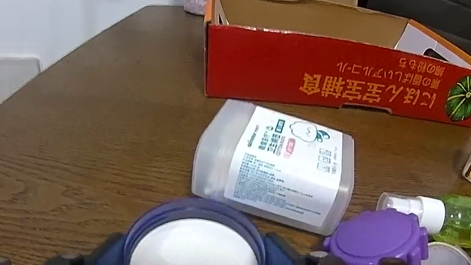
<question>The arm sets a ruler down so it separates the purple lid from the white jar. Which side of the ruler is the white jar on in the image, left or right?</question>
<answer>Left</answer>
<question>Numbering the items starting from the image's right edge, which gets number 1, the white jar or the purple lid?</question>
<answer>The purple lid</answer>
